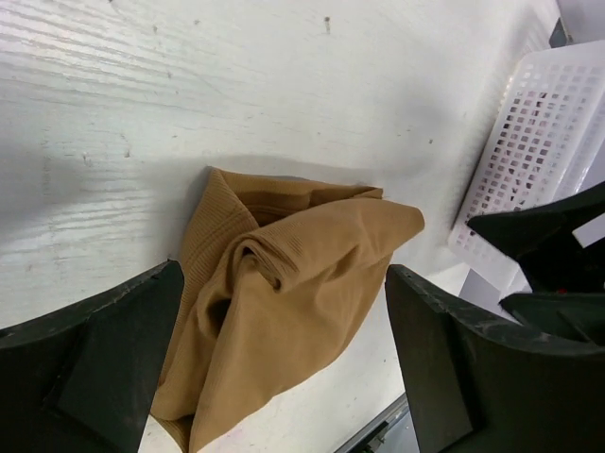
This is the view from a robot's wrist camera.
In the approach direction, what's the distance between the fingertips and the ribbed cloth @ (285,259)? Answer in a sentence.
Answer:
The approach-axis offset between the TCP and the ribbed cloth @ (285,259) is 2.1 centimetres.
